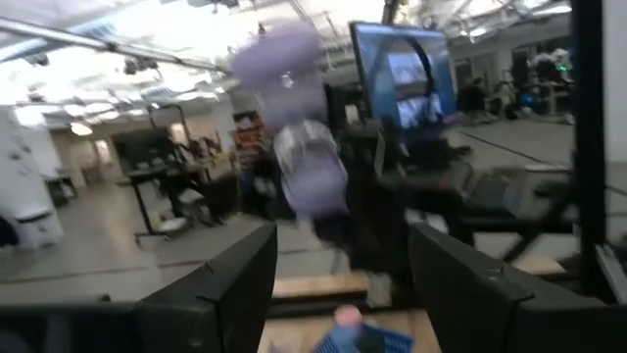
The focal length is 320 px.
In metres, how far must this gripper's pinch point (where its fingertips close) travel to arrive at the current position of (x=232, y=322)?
0.053

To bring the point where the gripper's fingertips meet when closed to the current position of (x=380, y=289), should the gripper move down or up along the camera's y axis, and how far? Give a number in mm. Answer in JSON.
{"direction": "down", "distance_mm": 236}

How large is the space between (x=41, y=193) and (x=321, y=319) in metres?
5.390

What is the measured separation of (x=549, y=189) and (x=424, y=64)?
1.955 feet

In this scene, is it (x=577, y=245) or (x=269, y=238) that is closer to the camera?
(x=269, y=238)

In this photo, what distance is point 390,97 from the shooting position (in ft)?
3.255

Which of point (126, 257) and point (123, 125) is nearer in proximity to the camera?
point (126, 257)

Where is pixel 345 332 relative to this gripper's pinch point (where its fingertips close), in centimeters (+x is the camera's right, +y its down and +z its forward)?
(3.6, 22.6, 39.6)

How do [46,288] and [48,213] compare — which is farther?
[48,213]

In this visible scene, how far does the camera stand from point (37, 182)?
4420 mm

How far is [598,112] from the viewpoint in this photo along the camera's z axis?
1.761 ft

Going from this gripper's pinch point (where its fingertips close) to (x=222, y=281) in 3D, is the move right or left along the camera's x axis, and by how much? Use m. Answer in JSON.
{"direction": "left", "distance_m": 0.029}

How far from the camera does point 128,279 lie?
3.078m

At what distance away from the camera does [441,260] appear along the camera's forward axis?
84 mm

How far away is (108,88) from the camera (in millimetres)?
4909

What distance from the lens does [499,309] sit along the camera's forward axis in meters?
0.062

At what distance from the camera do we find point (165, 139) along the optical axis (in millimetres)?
3716

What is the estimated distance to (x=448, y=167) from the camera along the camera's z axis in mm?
1187

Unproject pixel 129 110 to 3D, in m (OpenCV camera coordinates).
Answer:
(-2.971, -1.101, 5.013)

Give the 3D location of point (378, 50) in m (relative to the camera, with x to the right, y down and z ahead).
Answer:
(0.187, -0.388, 0.951)

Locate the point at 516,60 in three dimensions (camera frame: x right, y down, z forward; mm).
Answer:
(3246, -1929, 5086)

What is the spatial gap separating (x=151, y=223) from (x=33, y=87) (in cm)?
278.0

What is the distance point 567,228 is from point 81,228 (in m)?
6.088

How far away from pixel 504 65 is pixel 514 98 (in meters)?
0.583

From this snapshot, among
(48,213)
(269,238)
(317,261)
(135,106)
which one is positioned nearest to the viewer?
(269,238)

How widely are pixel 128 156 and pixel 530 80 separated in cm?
598.0

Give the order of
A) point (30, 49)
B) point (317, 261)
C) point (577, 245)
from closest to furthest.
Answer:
point (577, 245)
point (317, 261)
point (30, 49)
